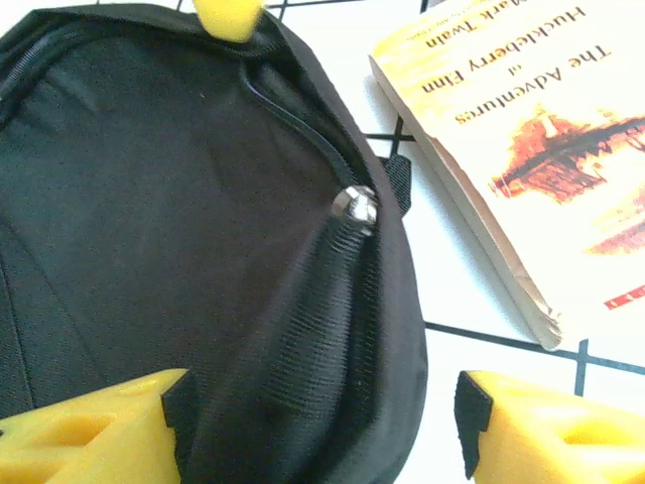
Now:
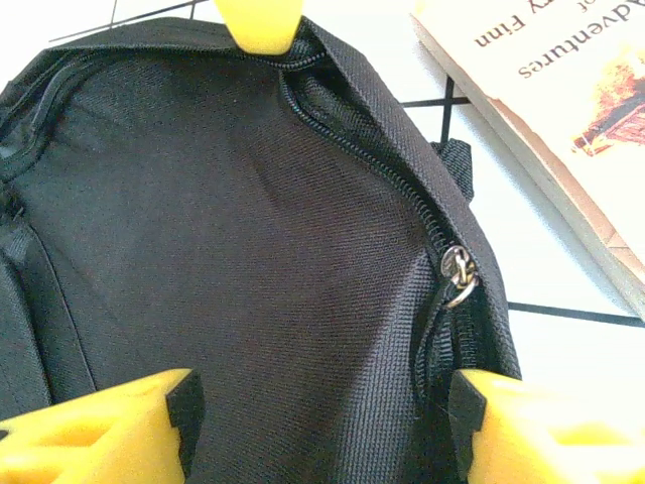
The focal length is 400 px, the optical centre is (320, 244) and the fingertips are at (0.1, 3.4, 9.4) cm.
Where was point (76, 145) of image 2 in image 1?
[38, 123]
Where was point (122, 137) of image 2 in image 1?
[86, 118]
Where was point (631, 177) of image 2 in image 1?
[537, 218]
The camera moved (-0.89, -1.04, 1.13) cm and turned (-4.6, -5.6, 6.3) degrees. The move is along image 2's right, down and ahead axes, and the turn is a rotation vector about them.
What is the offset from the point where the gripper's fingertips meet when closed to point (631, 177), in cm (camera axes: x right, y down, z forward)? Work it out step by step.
Same point in image 1: (537, 218)
Lens distortion: small
With the camera's turn undone = (537, 218) rotated by (4.6, 5.6, -6.3) degrees = (587, 155)
Parallax in x = 587 - 631 = -44 px
Pixels from centre = 587 - 320 = 267 px
Depth = (focal length * move right - pixels from centre * move ahead) / parallax = (400 * (-0.89) - 267 * 1.13) / (-44) = (-356 - 301.71) / (-44) = -657.71 / (-44) = 14.9 cm
Right of the camera = (x - centre x) * depth / focal length = (631 - 320) * 14.9 / 400 = 11.6 cm
Down from the camera = (y - centre y) * depth / focal length = (177 - 244) * 14.9 / 400 = -2.5 cm
From the fingertips = (right, down, depth) - fingertips = (11.6, -2.5, 14.9) - (0.1, 3.4, 9.4) = (11.5, -5.9, 5.5) cm
Is that point where the fingertips would close? no
